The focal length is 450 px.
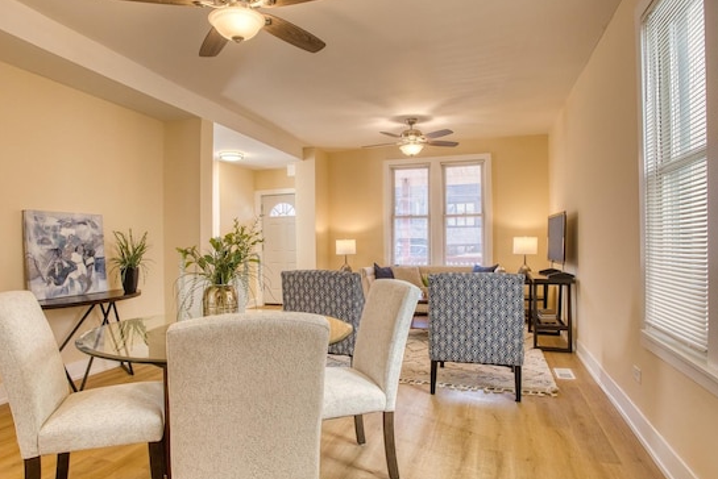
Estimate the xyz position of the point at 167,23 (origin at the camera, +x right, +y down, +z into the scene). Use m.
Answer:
(-1.33, -1.51, 3.08)

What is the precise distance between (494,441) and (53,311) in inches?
135

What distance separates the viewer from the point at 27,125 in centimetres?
329

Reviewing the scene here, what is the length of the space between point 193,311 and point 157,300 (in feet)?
7.77

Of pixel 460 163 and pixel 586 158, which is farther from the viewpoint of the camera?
pixel 460 163

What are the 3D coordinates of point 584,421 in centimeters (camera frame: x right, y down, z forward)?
(140, 114, 283)

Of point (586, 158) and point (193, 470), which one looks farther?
point (586, 158)

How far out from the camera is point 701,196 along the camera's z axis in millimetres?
2004

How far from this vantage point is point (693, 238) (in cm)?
206

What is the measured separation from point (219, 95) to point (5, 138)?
1.98 meters

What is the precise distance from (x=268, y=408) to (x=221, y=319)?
1.11 ft

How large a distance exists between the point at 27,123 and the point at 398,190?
5.16 m

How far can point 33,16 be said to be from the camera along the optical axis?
2.88m

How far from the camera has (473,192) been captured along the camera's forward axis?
702 centimetres

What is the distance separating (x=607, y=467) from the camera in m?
2.25

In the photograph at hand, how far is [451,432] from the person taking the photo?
8.73ft

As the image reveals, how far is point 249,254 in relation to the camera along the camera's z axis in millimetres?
2340

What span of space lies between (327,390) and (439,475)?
719 millimetres

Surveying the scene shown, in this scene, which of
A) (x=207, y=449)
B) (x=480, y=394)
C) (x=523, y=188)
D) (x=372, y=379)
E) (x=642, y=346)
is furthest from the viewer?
(x=523, y=188)

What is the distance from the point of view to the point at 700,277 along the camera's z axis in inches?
78.4

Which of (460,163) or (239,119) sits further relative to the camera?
(460,163)

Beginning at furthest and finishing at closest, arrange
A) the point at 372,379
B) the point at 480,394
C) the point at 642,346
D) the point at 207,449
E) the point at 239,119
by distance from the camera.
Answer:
the point at 239,119 > the point at 480,394 > the point at 642,346 > the point at 372,379 > the point at 207,449

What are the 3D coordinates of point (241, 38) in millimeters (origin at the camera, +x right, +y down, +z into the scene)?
(-653, -1111, 2470)
